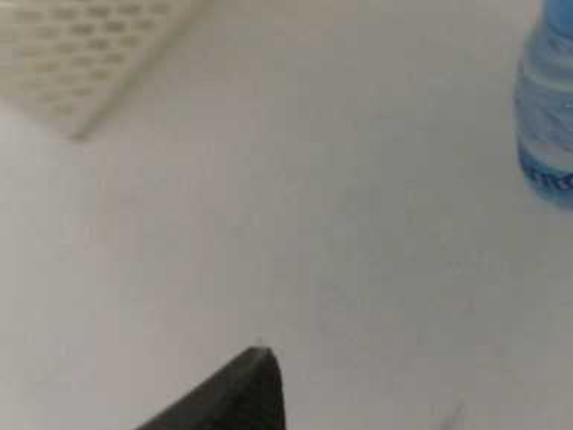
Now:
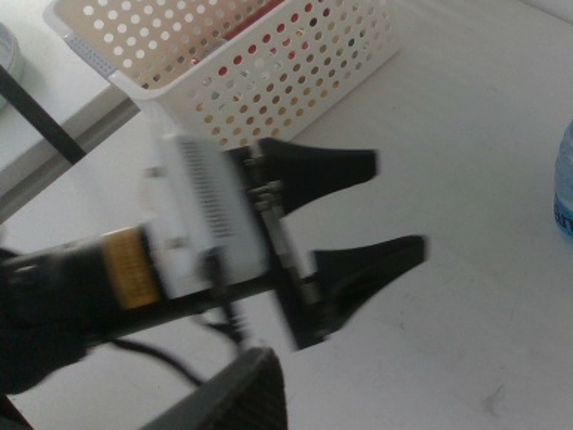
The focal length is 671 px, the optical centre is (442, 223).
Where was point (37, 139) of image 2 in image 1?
out of view
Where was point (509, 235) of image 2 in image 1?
[458, 187]
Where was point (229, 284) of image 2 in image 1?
moved
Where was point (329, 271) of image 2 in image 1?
moved
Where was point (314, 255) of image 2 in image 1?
moved
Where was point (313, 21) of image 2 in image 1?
out of view
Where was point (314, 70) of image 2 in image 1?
out of view
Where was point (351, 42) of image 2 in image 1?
out of view
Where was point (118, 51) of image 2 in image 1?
out of view
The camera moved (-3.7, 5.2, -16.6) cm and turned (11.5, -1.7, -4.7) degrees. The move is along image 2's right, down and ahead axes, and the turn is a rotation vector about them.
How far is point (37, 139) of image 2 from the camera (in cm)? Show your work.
Same point in image 1: out of view, so can't triangulate
Depth: about 69.2 cm
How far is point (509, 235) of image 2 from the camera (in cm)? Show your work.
Same point in image 1: (458, 187)
Lens distortion: small
With the camera's turn undone = (458, 187) rotated by (-11.5, 1.7, 4.7) degrees = (476, 325)
Parallax in y = 325 - 235 = 90 px
Pixels from centre = 325 - 223 = 102 px
Depth = (focal length * move down - pixels from centre * move ahead) / parallax = (671 * 5.2 - 102 * (-16.6)) / 90 = (3489.2 - (-1693.2)) / 90 = 5182.4 / 90 = 57.6 cm
